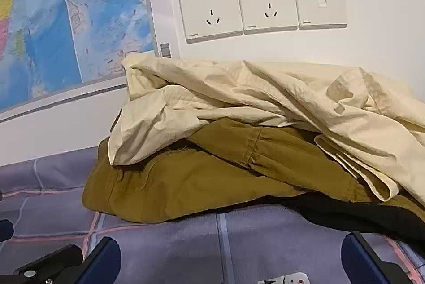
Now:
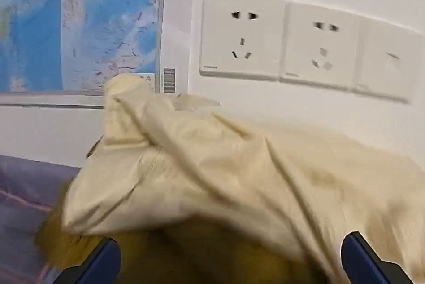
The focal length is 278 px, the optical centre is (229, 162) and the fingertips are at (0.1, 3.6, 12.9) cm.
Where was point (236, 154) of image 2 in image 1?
[227, 72]
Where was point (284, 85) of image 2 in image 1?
[248, 35]
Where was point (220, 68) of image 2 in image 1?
[200, 34]
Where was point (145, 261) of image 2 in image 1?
[180, 161]
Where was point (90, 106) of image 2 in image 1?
[107, 89]
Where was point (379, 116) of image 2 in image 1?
[325, 41]
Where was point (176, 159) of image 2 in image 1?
[188, 85]
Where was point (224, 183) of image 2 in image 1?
[224, 90]
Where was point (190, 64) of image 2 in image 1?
[178, 37]
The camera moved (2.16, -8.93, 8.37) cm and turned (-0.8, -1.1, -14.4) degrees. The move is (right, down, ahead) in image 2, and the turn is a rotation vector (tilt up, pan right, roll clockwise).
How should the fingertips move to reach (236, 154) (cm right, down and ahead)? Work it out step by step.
Same point in image 1: (227, 72)
Lens distortion: small
With the camera's turn undone = (227, 72) rotated by (0.8, 1.1, 14.4) degrees = (255, 71)
Disparity in y = 71 - 154 = -83 px
Pixels from centre = 71 - 162 = -91 px
Depth = (focal length · move down - pixels from centre · move ahead) / disparity = (278 · (-8.93) - (-91) · 8.37) / (-83) = (-2482.54 - (-761.67)) / (-83) = -1720.87 / (-83) = 20.7 cm
Right of the camera = (x - centre x) · depth / focal length = (236 - 229) · 20.7 / 278 = 0.5 cm
Down from the camera = (y - centre y) · depth / focal length = (154 - 162) · 20.7 / 278 = -0.6 cm
From the fingertips = (right, down, depth) - fingertips = (0.5, -0.6, 20.7) - (0.1, 3.6, 12.9) = (0.4, -4.2, 7.8) cm
Would the fingertips close on that exact spot? no
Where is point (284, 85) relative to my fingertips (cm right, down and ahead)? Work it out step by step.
Same point in image 1: (248, 35)
Lens distortion: too large to triangulate
Estimated depth ≈ 26.5 cm
Right of the camera ≈ 5.5 cm
Down from the camera ≈ -7.6 cm
From the fingertips = (right, down, depth) - fingertips = (5.5, -7.6, 26.5) - (0.1, 3.6, 12.9) = (5.4, -11.2, 13.6) cm
Would the fingertips close on that exact spot? no
